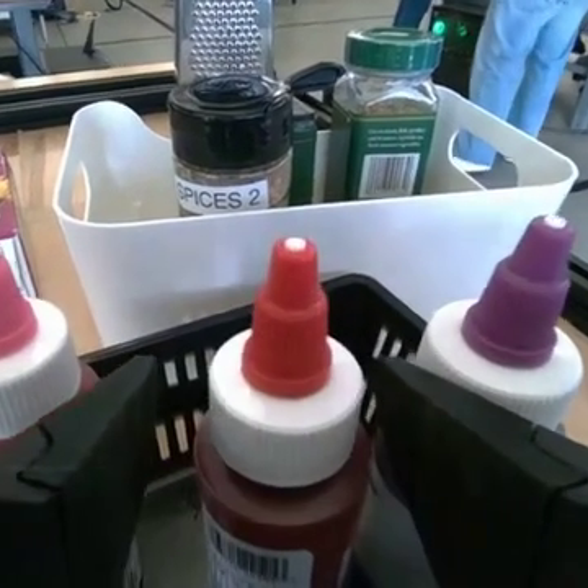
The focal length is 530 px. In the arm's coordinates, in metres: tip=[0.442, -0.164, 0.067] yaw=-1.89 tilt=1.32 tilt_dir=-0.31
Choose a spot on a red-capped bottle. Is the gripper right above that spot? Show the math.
Red-capped bottle: pixel (285, 353)
Going straight down, the gripper lands at: (268, 584)
Error right in the image ≈ 0.000 m
Error up in the image ≈ -0.017 m (measured parallel to the ground, though from here the point appears above the landing spot)
Image right, in the arm's axes = (cos(yaw), sin(yaw)) = (cos(-1.89), sin(-1.89)) = (-0.314, -0.949)
Image up, in the arm's axes = (-sin(yaw), cos(yaw)) = (0.949, -0.314)
Move = error right × image right + error up × image up = 0.000 × (-0.314, -0.949) + (-0.017) × (0.949, -0.314) = (-0.016, 0.005) m
Target = tip + move = (0.442, -0.164) + (-0.016, 0.005) = (0.426, -0.159) m
Distance to move = √((-0.016)² + 0.005²) = 0.017 m
Lined up (within 0.02 m)? 0.017 < 0.02, so yes
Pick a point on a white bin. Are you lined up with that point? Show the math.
White bin: pixel (487, 195)
Going straight down, the gripper lands at: (268, 584)
Error right in the image ≈ 0.082 m
Error up in the image ≈ 0.091 m
Image right, in the arm's axes = (cos(yaw), sin(yaw)) = (cos(-1.89), sin(-1.89)) = (-0.314, -0.949)
Image up, in the arm's axes = (-sin(yaw), cos(yaw)) = (0.949, -0.314)
Move = error right × image right + error up × image up = 0.082 × (-0.314, -0.949) + 0.091 × (0.949, -0.314) = (0.061, -0.106) m
Target = tip + move = (0.442, -0.164) + (0.061, -0.106) = (0.503, -0.270) m
Distance to move = √(0.061² + (-0.106)²) = 0.122 m
Lined up (within 0.02 m)? 0.122 ≥ 0.02, so no
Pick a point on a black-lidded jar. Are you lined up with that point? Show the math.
Black-lidded jar: pixel (229, 139)
Going straight down, the gripper lands at: (268, 584)
Error right in the image ≈ -0.008 m
Error up in the image ≈ 0.096 m
Image right, in the arm's axes = (cos(yaw), sin(yaw)) = (cos(-1.89), sin(-1.89)) = (-0.314, -0.949)
Image up, in the arm's axes = (-sin(yaw), cos(yaw)) = (0.949, -0.314)
Move = error right × image right + error up × image up = -0.008 × (-0.314, -0.949) + 0.096 × (0.949, -0.314) = (0.094, -0.023) m
Target = tip + move = (0.442, -0.164) + (0.094, -0.023) = (0.536, -0.187) m
Distance to move = √(0.094² + (-0.023)²) = 0.097 m
Lined up (within 0.02 m)? 0.097 ≥ 0.02, so no
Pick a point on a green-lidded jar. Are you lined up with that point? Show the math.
Green-lidded jar: pixel (389, 98)
Going straight down, the gripper lands at: (268, 584)
Error right in the image ≈ 0.068 m
Error up in the image ≈ 0.182 m
Image right, in the arm's axes = (cos(yaw), sin(yaw)) = (cos(-1.89), sin(-1.89)) = (-0.314, -0.949)
Image up, in the arm's axes = (-sin(yaw), cos(yaw)) = (0.949, -0.314)
Move = error right × image right + error up × image up = 0.068 × (-0.314, -0.949) + 0.182 × (0.949, -0.314) = (0.151, -0.122) m
Target = tip + move = (0.442, -0.164) + (0.151, -0.122) = (0.593, -0.286) m
Distance to move = √(0.151² + (-0.122)²) = 0.194 m
Lined up (within 0.02 m)? 0.194 ≥ 0.02, so no
